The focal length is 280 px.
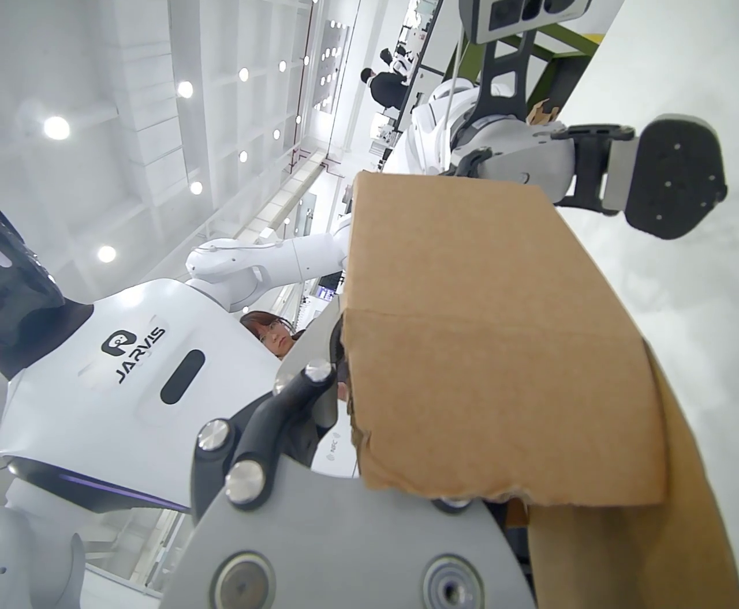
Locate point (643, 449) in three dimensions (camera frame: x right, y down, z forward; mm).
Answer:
(62, 34, 52)

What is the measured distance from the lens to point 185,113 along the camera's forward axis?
14.072ft

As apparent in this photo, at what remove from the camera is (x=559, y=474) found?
5.3 cm

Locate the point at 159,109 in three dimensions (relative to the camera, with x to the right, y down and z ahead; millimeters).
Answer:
(-2949, -2718, 3841)

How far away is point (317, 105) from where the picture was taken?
21.359 feet

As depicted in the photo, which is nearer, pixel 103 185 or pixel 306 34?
pixel 103 185

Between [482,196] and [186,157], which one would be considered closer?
[482,196]

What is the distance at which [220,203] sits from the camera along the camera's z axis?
551.7 centimetres

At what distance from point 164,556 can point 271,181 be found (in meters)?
7.241

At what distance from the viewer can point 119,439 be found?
265 mm

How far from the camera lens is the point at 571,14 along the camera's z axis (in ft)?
0.413

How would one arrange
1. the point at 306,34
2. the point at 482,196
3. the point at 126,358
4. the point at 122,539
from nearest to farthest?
1. the point at 482,196
2. the point at 126,358
3. the point at 122,539
4. the point at 306,34

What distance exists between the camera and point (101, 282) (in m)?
3.881

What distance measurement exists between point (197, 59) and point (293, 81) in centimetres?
278.5

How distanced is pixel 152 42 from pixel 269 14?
2611 millimetres

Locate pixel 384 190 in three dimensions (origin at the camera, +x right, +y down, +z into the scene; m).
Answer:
(0.010, -0.040, 0.107)

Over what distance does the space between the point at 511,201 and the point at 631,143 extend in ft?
0.283

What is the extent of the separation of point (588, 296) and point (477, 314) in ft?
0.110

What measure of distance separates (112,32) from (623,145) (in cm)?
518.3

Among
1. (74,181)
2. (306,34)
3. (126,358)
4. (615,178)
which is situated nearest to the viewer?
(615,178)

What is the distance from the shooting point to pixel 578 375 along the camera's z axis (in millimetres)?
60

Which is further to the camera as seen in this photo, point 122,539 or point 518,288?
point 122,539

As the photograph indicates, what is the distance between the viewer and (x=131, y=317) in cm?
32.5
